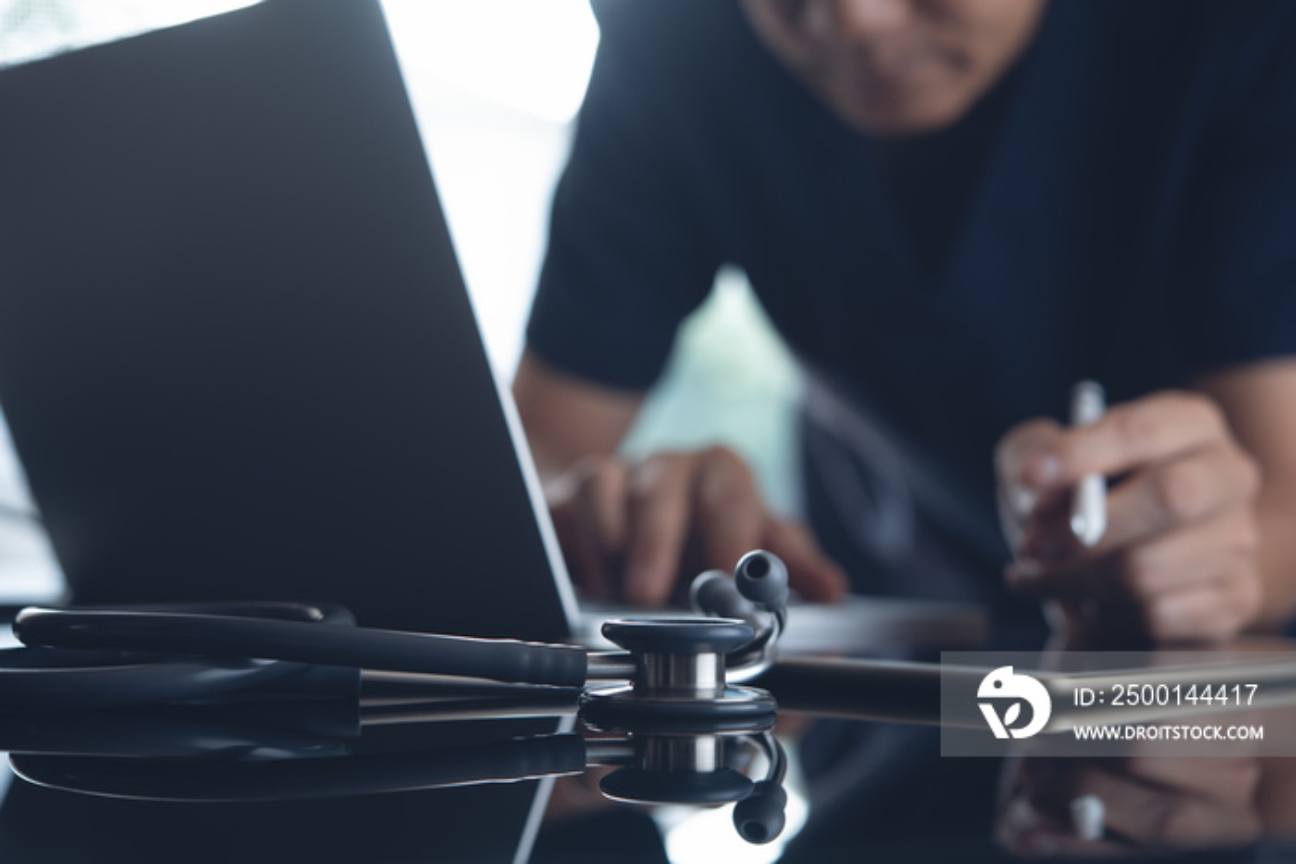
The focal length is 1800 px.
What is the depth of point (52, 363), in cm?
63.7
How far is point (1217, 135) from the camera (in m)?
1.00
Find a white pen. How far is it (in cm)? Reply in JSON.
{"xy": [1089, 481], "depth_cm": 73.3}
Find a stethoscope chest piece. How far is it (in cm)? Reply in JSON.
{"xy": [678, 672], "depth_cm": 47.8}
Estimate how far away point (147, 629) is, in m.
0.46
